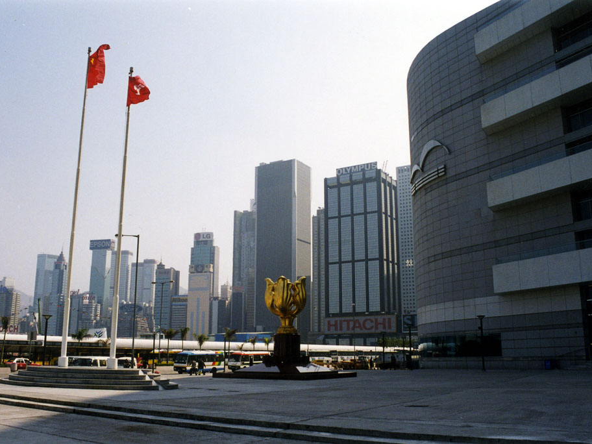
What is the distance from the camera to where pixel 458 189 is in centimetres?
5300

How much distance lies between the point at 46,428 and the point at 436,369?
4738 cm

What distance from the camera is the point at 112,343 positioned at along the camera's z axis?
24.5m

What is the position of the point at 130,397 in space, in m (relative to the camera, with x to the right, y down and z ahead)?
(-5.79, 6.13, 17.98)

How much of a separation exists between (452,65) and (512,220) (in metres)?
18.6

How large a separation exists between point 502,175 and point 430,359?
21.6 m

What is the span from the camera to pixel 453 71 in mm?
55254

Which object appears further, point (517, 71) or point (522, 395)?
point (517, 71)

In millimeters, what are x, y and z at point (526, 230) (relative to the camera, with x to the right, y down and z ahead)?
(20188, 771, 45916)

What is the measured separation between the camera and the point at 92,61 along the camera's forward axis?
2862cm

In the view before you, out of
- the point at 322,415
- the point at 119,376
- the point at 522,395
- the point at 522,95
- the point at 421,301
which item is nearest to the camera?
the point at 322,415

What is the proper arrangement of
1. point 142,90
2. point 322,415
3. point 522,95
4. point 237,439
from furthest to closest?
point 522,95
point 142,90
point 322,415
point 237,439

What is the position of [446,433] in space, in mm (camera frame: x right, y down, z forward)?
(2825, 3975, 9809)

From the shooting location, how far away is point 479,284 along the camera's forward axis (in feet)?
164

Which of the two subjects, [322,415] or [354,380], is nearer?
[322,415]

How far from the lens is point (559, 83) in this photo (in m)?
42.3

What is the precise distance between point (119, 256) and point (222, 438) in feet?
56.5

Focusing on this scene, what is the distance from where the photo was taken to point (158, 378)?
2649cm

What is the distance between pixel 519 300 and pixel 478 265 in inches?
211

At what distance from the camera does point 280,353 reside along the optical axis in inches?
1361

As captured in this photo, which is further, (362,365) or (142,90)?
(362,365)

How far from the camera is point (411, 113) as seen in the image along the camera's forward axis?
64.0 metres

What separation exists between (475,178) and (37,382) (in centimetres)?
4224
